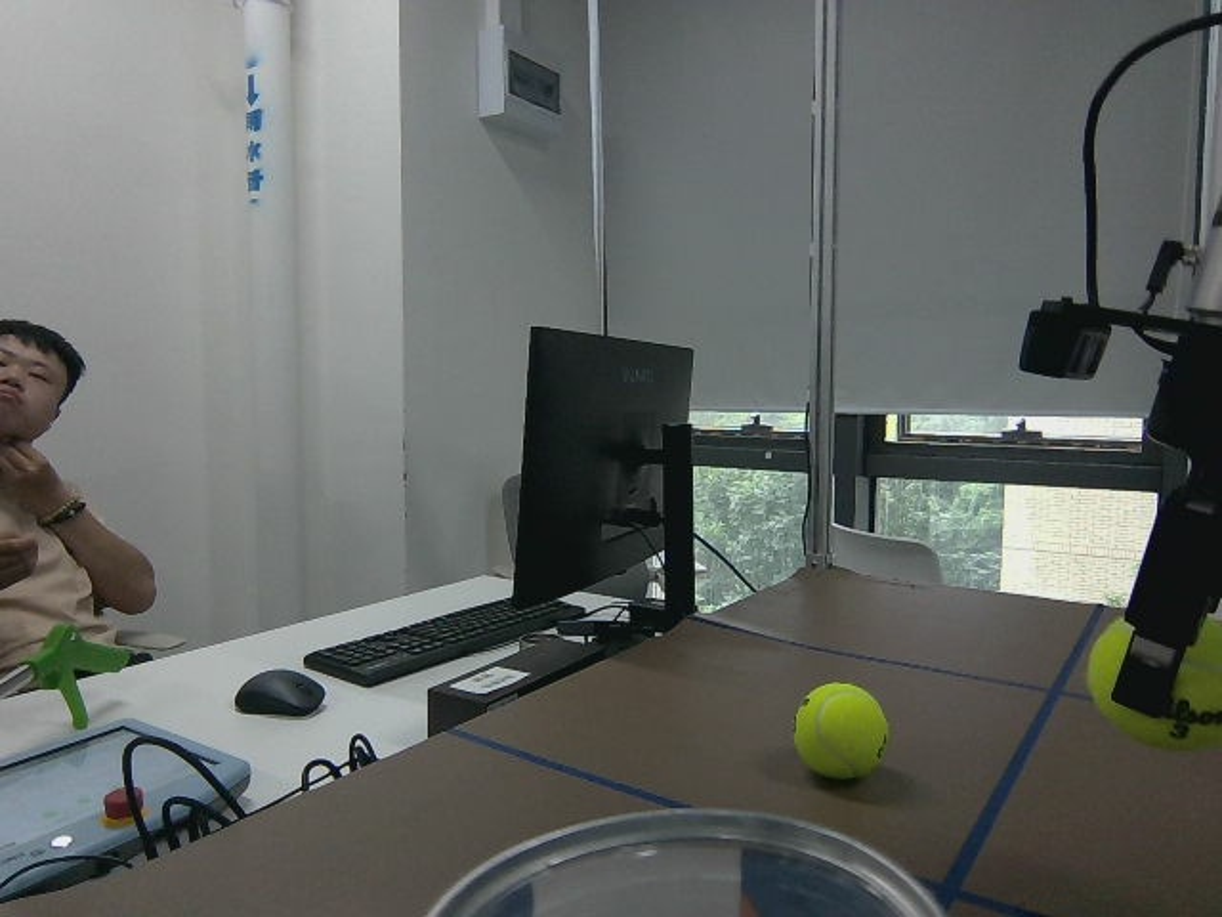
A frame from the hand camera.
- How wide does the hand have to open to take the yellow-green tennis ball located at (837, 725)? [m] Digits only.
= 0.065
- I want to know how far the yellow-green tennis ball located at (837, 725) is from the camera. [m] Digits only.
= 0.630
